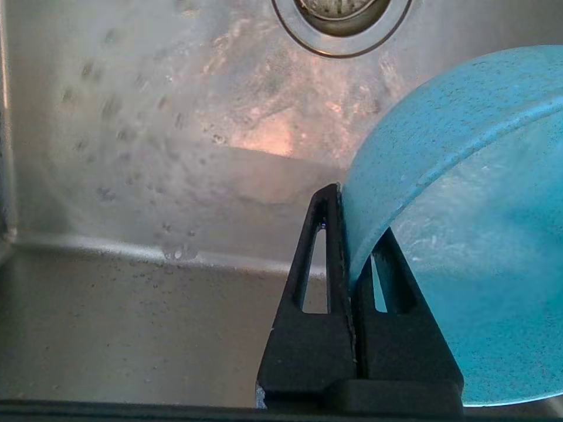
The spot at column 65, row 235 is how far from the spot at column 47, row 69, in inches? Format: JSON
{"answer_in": 5.6}
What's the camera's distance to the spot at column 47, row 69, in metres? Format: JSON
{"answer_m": 0.290}
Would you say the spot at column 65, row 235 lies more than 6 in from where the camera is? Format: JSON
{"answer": true}
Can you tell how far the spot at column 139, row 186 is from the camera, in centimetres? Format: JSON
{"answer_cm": 34.0}
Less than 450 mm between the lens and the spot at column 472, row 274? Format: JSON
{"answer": true}
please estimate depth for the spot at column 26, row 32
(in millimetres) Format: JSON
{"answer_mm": 278}
